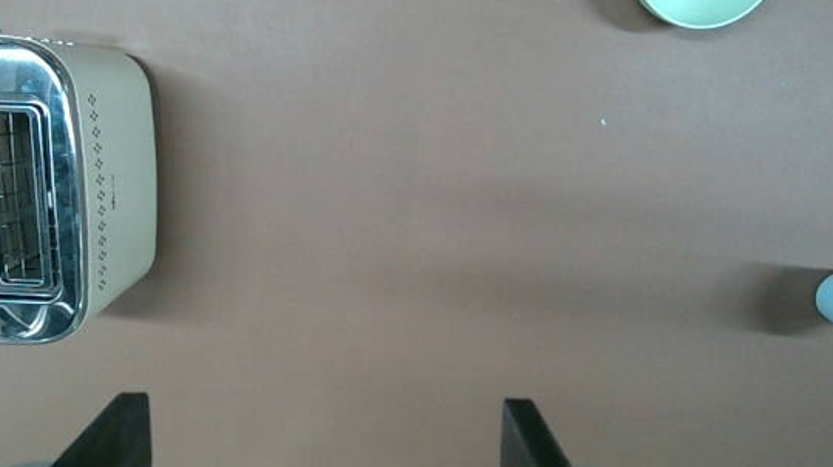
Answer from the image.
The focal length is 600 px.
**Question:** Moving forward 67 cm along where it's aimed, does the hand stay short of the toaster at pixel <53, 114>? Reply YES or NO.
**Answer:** NO

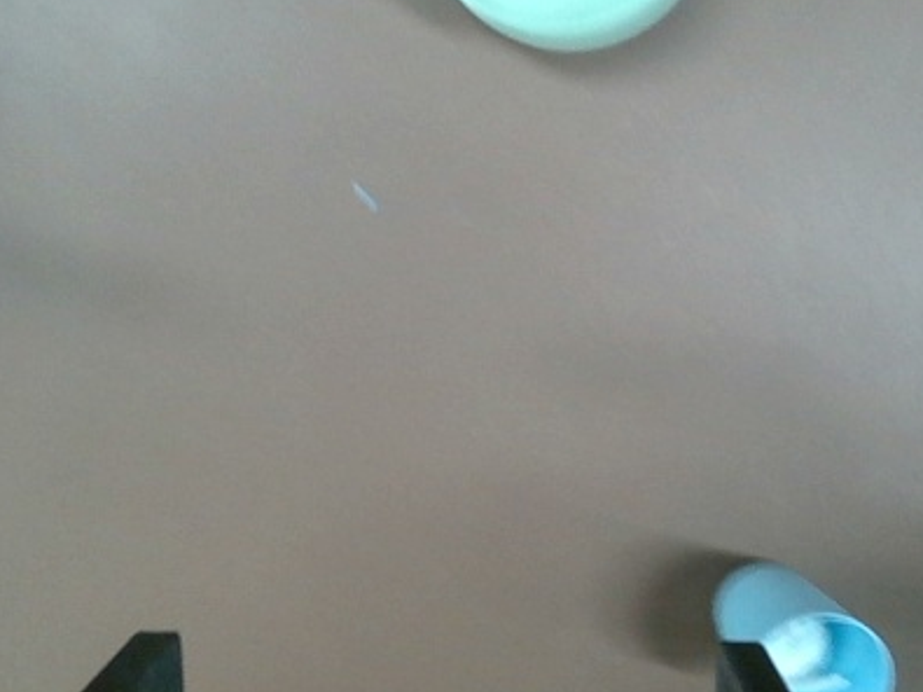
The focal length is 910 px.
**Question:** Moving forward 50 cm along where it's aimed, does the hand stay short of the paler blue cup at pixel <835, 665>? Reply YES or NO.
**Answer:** NO

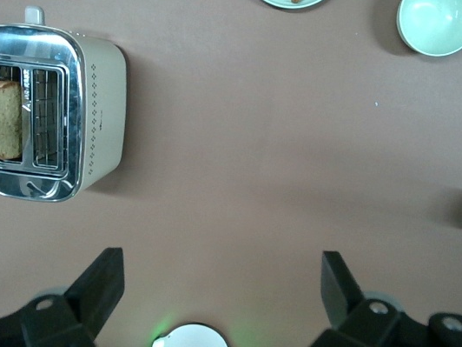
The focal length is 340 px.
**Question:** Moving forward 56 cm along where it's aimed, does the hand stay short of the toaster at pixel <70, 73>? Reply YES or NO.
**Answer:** NO

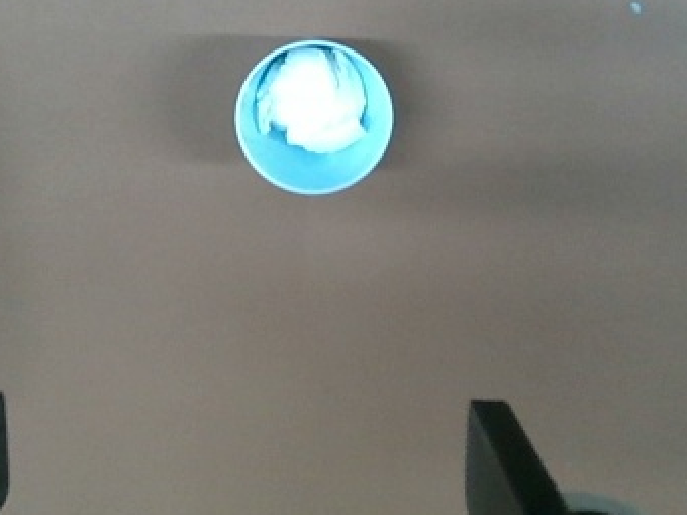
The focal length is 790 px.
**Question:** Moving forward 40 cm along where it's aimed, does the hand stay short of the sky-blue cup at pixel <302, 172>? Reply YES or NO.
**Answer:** NO

